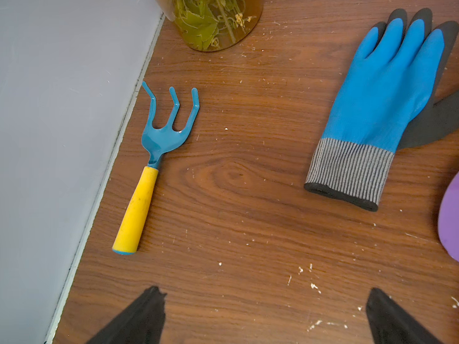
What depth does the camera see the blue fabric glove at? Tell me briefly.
Roughly 9.5 inches.
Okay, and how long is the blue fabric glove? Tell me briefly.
9.4 inches or so.
